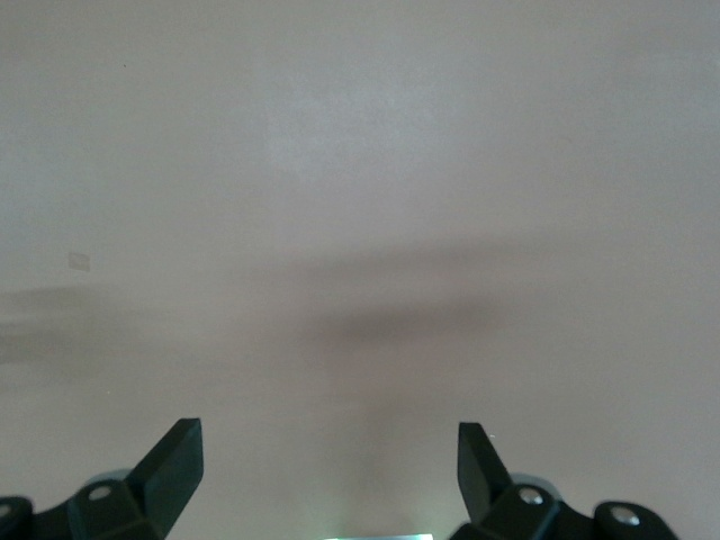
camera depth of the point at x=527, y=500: 4 inches
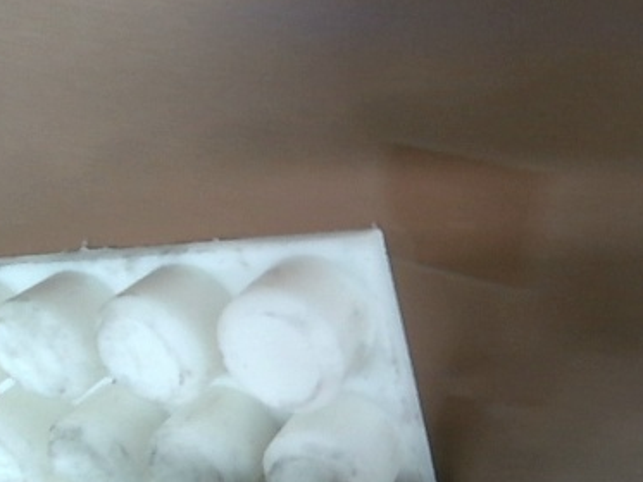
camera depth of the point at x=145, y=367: 6 inches
